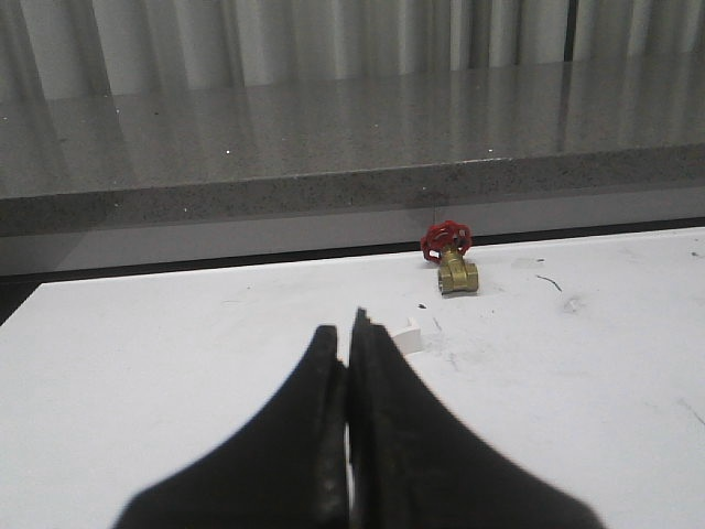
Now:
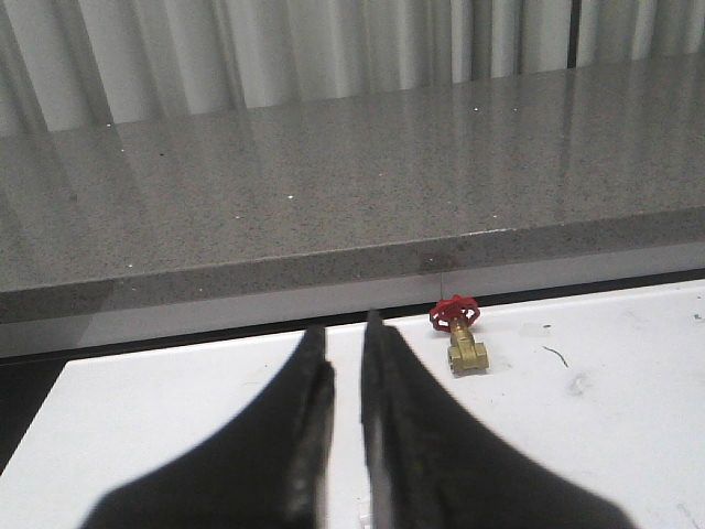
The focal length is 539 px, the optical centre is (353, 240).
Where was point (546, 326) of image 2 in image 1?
[540, 260]
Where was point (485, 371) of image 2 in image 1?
[475, 294]
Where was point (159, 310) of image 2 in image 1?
[140, 230]
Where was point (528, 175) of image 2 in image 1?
[524, 125]
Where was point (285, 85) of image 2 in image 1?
[285, 64]
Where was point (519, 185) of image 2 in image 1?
[515, 131]
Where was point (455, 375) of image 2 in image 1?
[444, 296]
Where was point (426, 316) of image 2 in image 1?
[418, 250]
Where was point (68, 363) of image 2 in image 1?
[41, 285]
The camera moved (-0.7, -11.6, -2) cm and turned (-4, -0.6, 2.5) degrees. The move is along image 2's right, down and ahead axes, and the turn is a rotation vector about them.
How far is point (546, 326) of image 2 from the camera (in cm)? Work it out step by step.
Same point in image 1: (540, 260)
Lens distortion: small
Without the rotation = (540, 260) rotated by (4, 0.6, -2.5) degrees = (546, 214)
Shift in y = 214 − 326 = -112 px
Pixels from centre = 214 − 240 = -26 px
Depth = (focal length × move down − pixels from centre × move ahead) ÷ shift = (539 × (-11.6) − (-26) × (-2)) ÷ (-112) = (-6252.4 − 52) ÷ (-112) = -6304.4 ÷ (-112) = 56.3 cm
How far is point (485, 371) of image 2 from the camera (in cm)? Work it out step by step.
Same point in image 1: (475, 294)
Lens distortion: small
Without the rotation = (475, 294) rotated by (4, 0.6, -2.5) degrees = (482, 251)
Shift in y = 251 − 371 = -120 px
Pixels from centre = 251 − 240 = 11 px
Depth = (focal length × move down − pixels from centre × move ahead) ÷ shift = (539 × (-11.6) − 11 × (-2)) ÷ (-120) = (-6252.4 − (-22)) ÷ (-120) = -6230.4 ÷ (-120) = 51.9 cm
